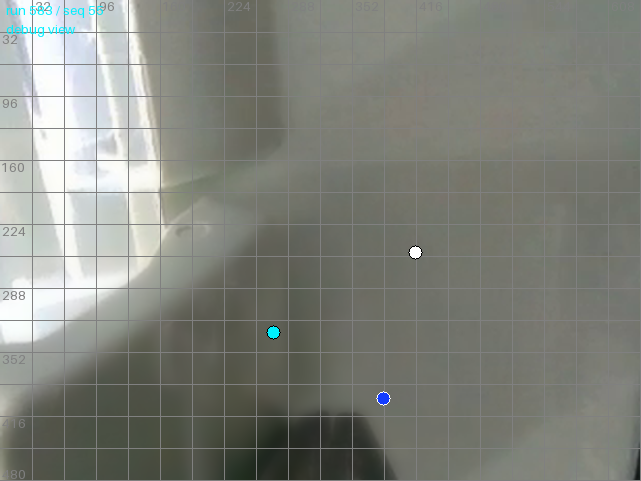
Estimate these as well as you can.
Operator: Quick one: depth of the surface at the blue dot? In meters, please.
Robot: Its depth is about 0.165 meters.
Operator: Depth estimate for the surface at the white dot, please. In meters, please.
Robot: Roughly 0.157 meters from the viewpoint.
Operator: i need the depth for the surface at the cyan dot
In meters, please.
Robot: The surface at the cyan dot sits about 0.134 meters away.
